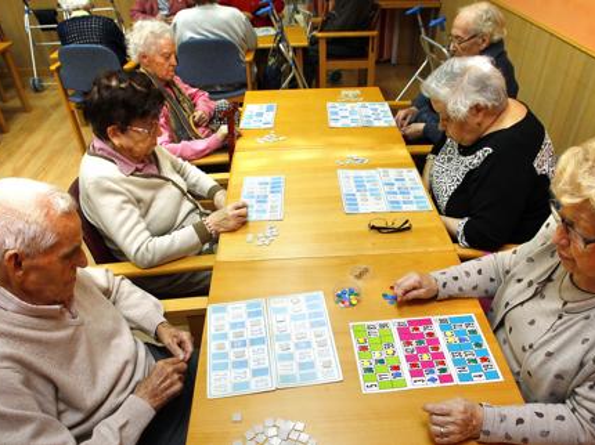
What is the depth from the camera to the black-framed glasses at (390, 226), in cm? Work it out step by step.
Edges: (368, 226), (412, 226)
Physical size parallel to the image plane ≈ 16.9 cm
Size in the image = 412 − 368 = 44 px
Focal length ≈ 430 px
Distance from the camera = focal length × physical size / size in the image = 430 × 16.9 / 44 = 165.2 cm
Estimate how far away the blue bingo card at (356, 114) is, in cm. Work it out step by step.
Edges: (327, 115), (392, 114)
Physical size parallel to the image plane ≈ 38.3 cm
Size in the image = √((392 − 327)² + (115 − 114)²) = 65 px
Distance from the camera = focal length × physical size / size in the image = 430 × 38.3 / 65 = 253.4 cm
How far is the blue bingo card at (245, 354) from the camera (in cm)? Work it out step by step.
Edges: (240, 300), (240, 395)
Physical size parallel to the image plane ≈ 26.2 cm
Size in the image = 395 − 300 = 95 px
Distance from the camera = focal length × physical size / size in the image = 430 × 26.2 / 95 = 118.6 cm
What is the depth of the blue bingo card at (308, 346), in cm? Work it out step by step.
Edges: (298, 293), (309, 385)
Physical size parallel to the image plane ≈ 26.2 cm
Size in the image = √((309 − 298)² + (385 − 293)²) = 93 px
Distance from the camera = focal length × physical size / size in the image = 430 × 26.2 / 93 = 121.1 cm
